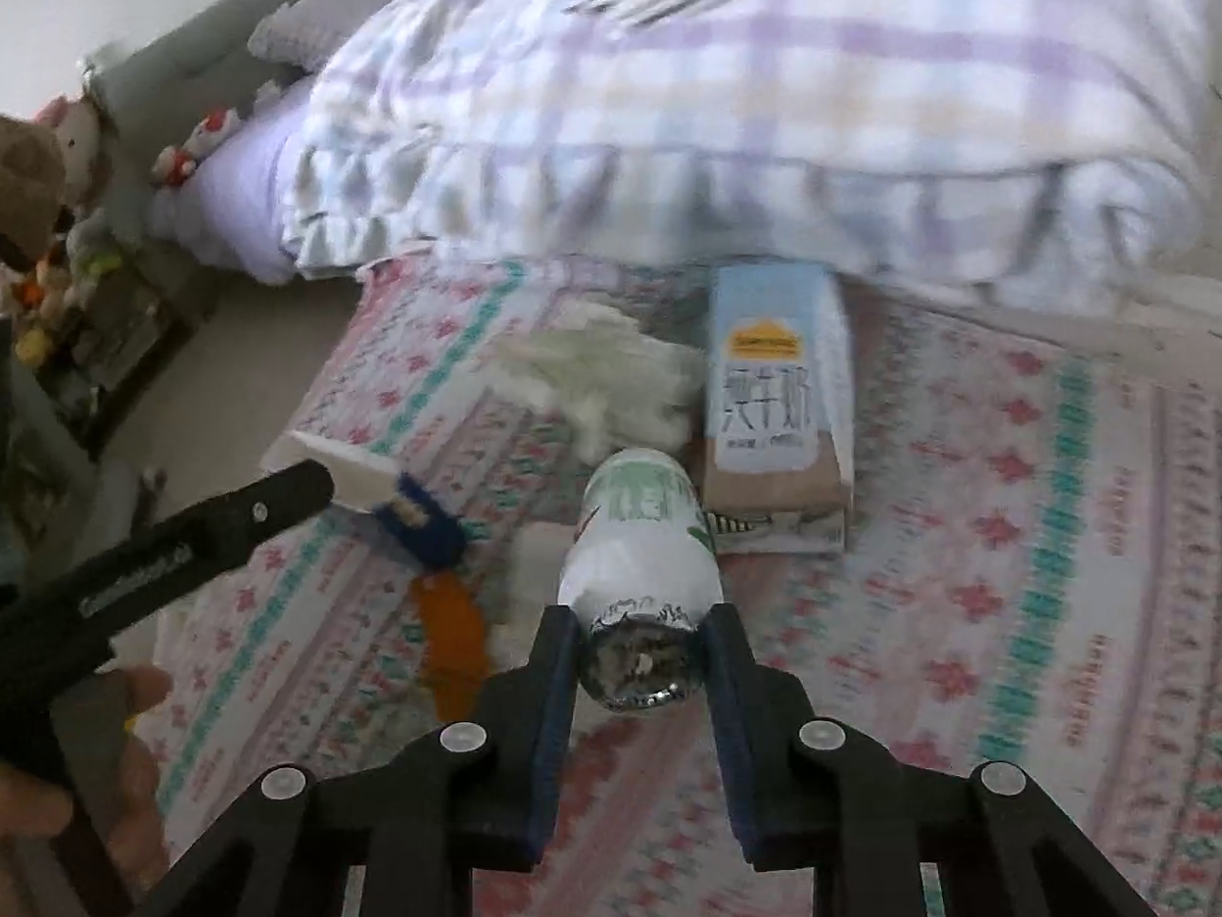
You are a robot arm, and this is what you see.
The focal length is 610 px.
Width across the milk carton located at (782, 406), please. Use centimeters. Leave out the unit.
5.0
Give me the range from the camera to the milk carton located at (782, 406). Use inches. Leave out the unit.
7.9
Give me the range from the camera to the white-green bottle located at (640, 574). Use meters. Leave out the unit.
0.120
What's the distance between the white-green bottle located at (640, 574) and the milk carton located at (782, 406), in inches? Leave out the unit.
4.0
